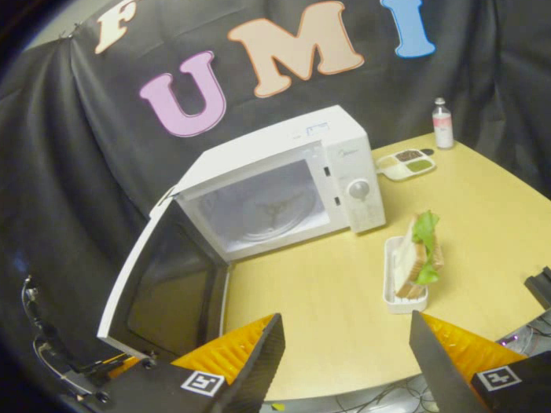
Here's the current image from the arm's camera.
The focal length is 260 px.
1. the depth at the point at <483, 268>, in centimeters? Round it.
32
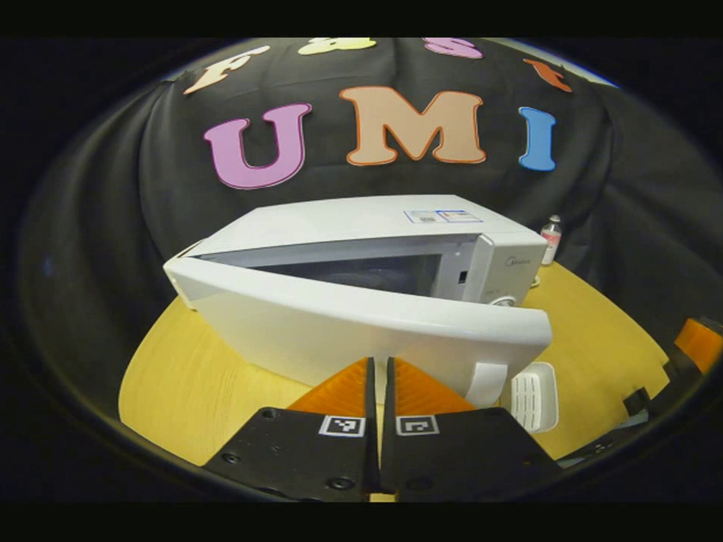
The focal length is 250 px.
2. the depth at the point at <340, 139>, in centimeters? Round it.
49
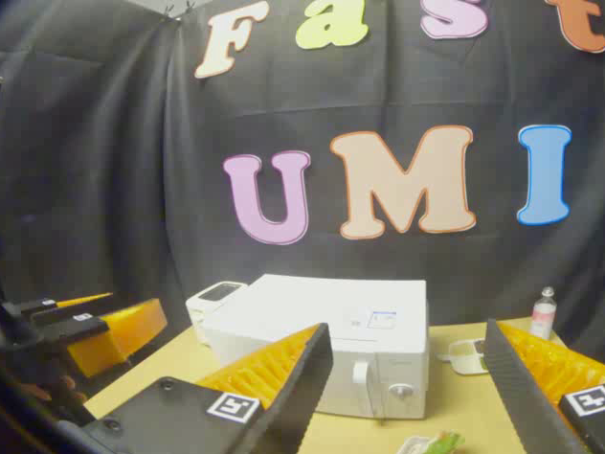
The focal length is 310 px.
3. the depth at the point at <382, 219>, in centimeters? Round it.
79
